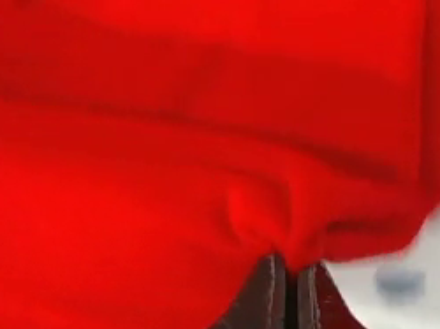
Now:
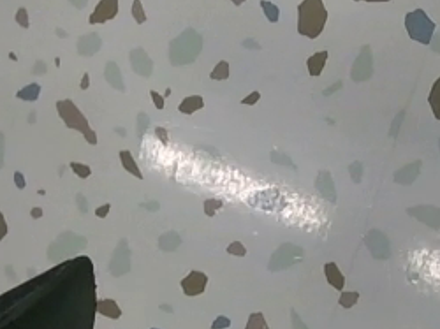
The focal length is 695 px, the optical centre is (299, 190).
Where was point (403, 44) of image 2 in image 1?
out of view
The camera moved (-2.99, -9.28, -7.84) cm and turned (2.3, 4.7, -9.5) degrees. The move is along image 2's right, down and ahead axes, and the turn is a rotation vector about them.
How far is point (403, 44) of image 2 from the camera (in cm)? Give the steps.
Match in image 1: out of view, so can't triangulate
Depth by eye ~ 30.2 cm
